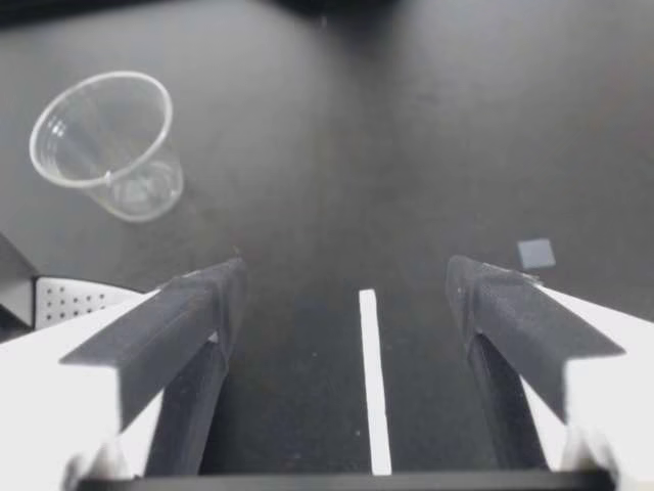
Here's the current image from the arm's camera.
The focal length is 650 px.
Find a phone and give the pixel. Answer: I don't see any phone in this image.
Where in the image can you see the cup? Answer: [107, 143]
